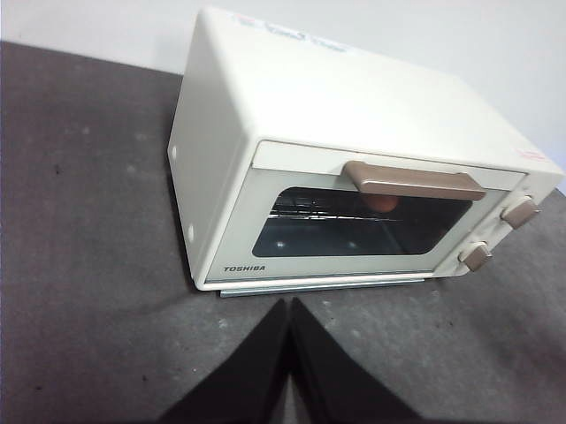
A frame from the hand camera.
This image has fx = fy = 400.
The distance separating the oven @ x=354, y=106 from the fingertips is 10.0in.
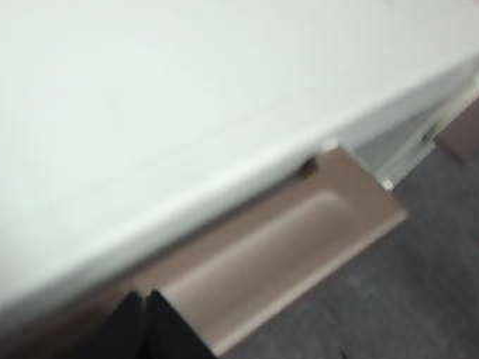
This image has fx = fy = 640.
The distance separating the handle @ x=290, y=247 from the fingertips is 1.7in.
